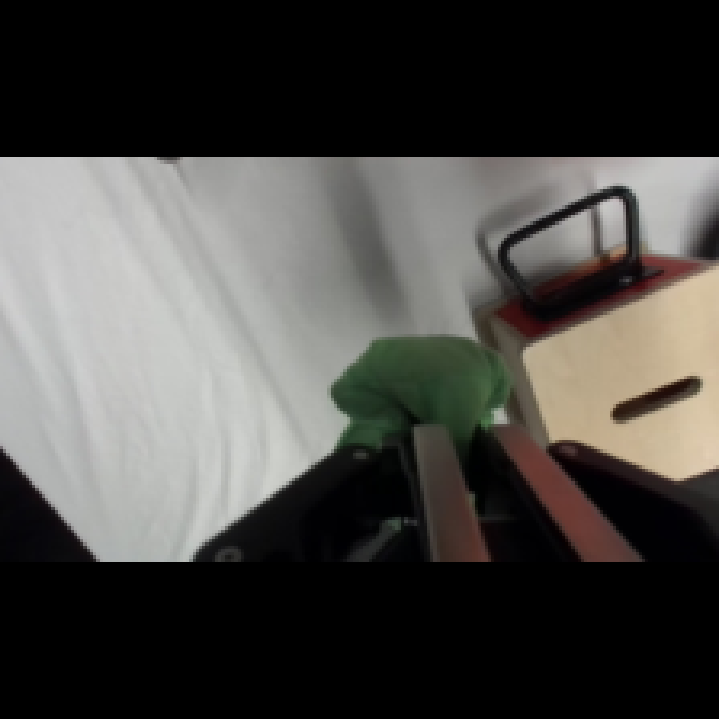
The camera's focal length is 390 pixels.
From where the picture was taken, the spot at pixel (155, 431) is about 39.4 cm away.
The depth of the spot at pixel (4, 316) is 34.9 cm.
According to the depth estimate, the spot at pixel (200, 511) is 43.0 cm from the camera.
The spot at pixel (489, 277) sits 34.6 cm from the camera.
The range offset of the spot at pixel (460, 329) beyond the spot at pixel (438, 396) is 22.9 cm.
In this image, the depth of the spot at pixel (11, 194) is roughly 31.4 cm.
